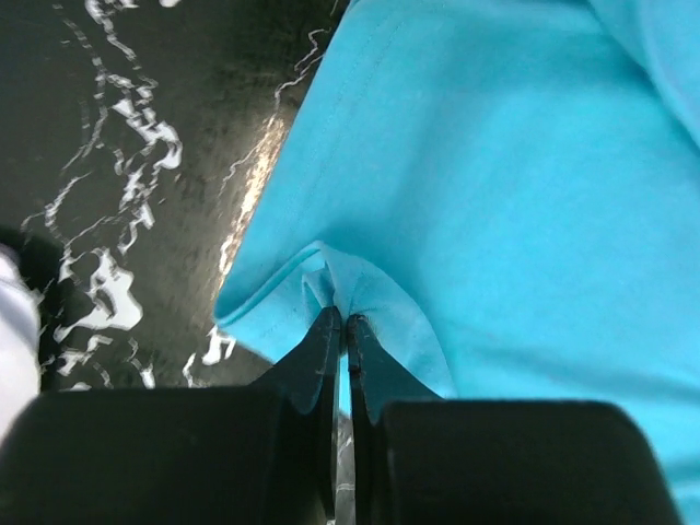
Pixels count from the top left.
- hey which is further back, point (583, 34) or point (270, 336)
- It's point (270, 336).
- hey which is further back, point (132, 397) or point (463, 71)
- It's point (463, 71).
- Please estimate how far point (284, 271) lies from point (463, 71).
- Somewhere around 100 millimeters.
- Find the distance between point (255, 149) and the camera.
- I'd estimate 165 millimeters.
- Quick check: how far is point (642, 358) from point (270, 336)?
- approx 162 millimeters
